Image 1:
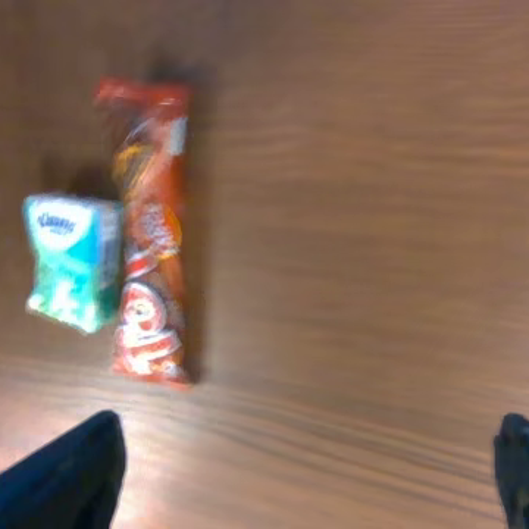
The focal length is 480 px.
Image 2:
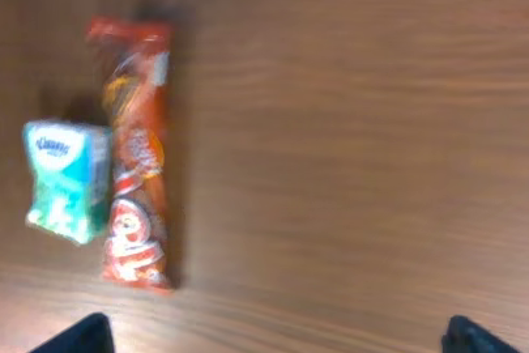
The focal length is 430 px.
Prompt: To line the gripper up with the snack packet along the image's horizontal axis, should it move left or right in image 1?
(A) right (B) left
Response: B

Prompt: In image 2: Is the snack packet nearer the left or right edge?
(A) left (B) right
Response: A

